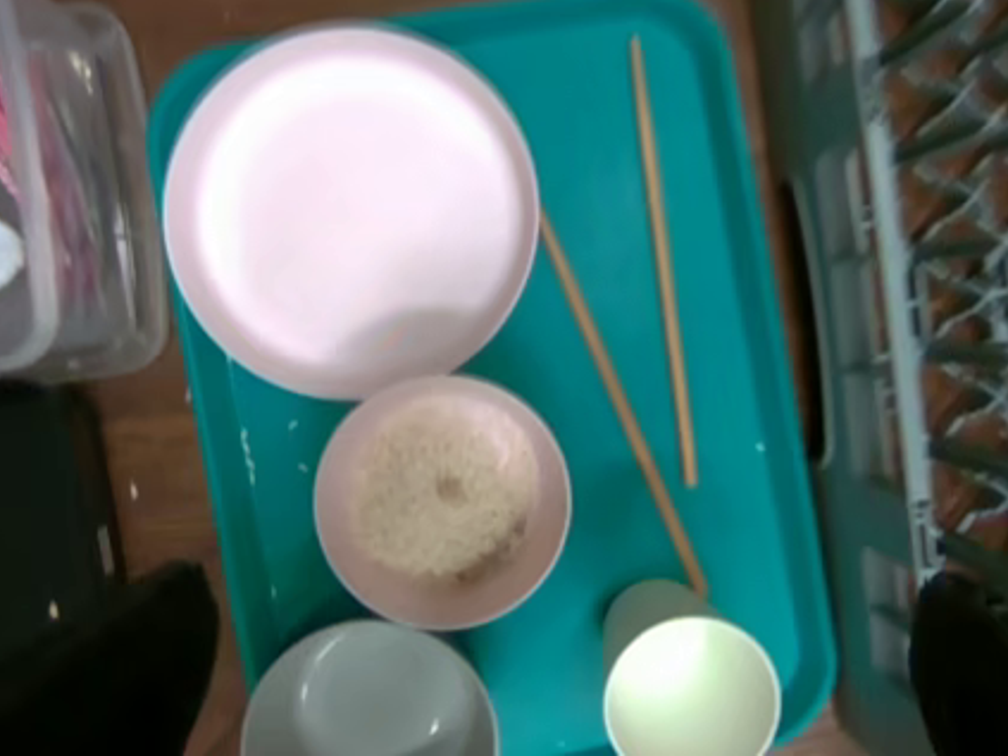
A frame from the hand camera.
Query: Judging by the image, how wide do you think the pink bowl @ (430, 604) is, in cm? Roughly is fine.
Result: 12 centimetres, roughly.
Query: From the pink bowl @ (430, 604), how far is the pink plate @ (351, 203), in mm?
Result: About 206 millimetres apart.
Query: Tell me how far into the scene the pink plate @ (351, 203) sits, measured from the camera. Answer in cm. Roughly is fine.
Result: Its depth is about 40 centimetres.
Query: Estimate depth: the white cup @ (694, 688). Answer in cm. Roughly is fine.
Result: Looks like 36 centimetres.
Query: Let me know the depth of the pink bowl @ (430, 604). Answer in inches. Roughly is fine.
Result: About 15 inches.
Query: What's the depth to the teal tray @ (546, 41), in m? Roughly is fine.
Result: 0.41 metres from the camera.
